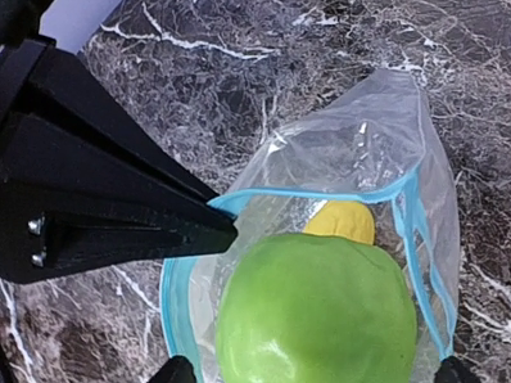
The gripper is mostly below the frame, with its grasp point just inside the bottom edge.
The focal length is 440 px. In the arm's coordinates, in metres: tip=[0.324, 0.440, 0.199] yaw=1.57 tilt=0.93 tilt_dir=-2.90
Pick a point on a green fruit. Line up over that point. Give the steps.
Green fruit: pixel (316, 339)
Spot straight below the gripper: (352, 373)
Gap right in the picture ≈ -0.010 m
Gap up in the picture ≈ 0.010 m
Picture right, in the arm's axes = (cos(yaw), sin(yaw)) = (cos(1.57), sin(1.57)) = (0.001, 1.000)
Picture up, in the arm's axes = (-sin(yaw), cos(yaw)) = (-1.000, 0.001)
Move = gap right × picture right + gap up × picture up = -0.010 × (0.001, 1.000) + 0.010 × (-1.000, 0.001) = (-0.010, -0.010) m
Goal = tip + move = (0.324, 0.440) + (-0.010, -0.010) = (0.314, 0.430) m
Length of the move = √((-0.010)² + (-0.010)²) = 0.014 m
Lined up before moving (within 0.02 m)? 0.014 < 0.02, so yes
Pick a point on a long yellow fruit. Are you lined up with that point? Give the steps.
Long yellow fruit: pixel (347, 220)
Spot straight below the gripper: (352, 373)
Gap right in the picture ≈ -0.024 m
Gap up in the picture ≈ 0.080 m
Picture right, in the arm's axes = (cos(yaw), sin(yaw)) = (cos(1.57), sin(1.57)) = (0.001, 1.000)
Picture up, in the arm's axes = (-sin(yaw), cos(yaw)) = (-1.000, 0.001)
Move = gap right × picture right + gap up × picture up = -0.024 × (0.001, 1.000) + 0.080 × (-1.000, 0.001) = (-0.080, -0.024) m
Goal = tip + move = (0.324, 0.440) + (-0.080, -0.024) = (0.244, 0.416) m
Length of the move = √((-0.080)² + (-0.024)²) = 0.084 m
Lined up (within 0.02 m)? 0.084 ≥ 0.02, so no
